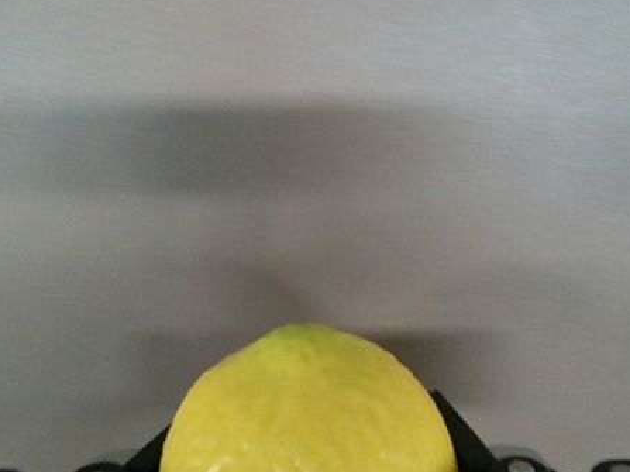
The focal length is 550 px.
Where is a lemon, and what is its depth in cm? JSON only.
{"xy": [307, 437], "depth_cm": 10.3}
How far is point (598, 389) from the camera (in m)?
0.189
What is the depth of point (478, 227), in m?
0.181
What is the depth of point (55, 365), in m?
0.197
